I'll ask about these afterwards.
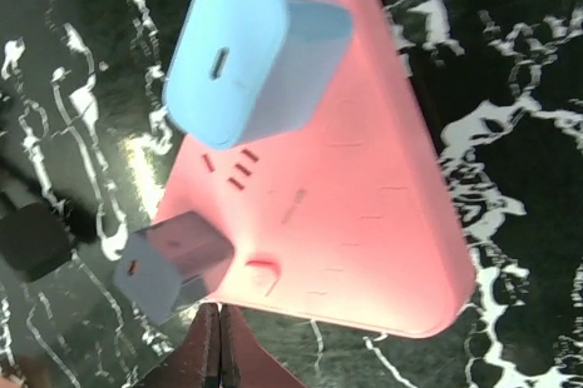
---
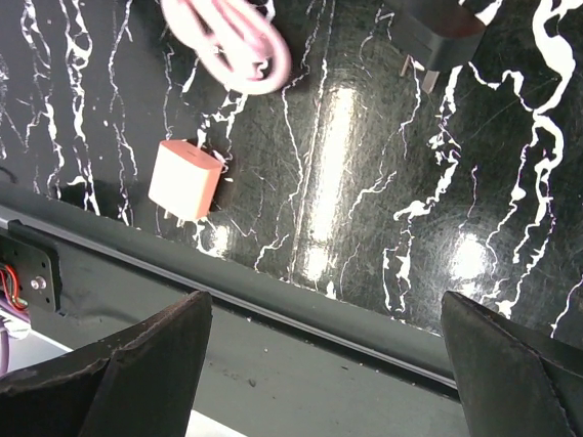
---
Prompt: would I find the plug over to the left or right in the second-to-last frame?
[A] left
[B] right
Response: A

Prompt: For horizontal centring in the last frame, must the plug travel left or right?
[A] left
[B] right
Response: A

